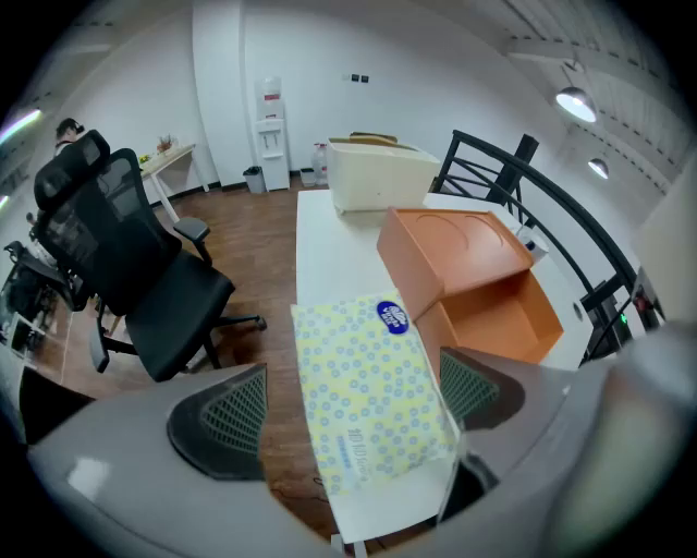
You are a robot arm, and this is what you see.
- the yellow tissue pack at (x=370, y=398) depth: 14.5 cm.
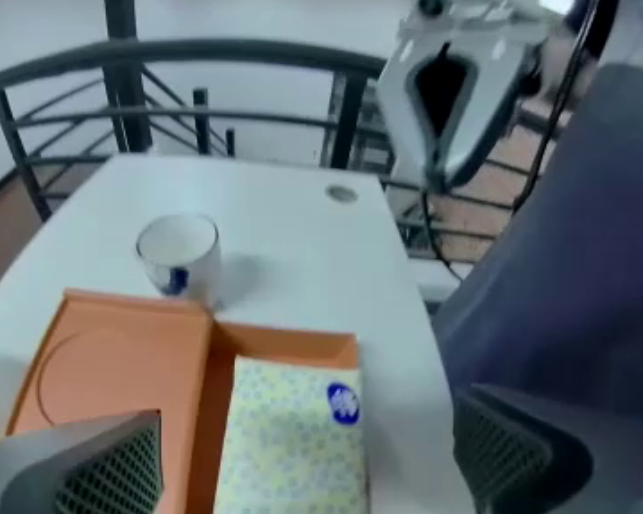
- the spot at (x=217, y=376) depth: 22.3 cm.
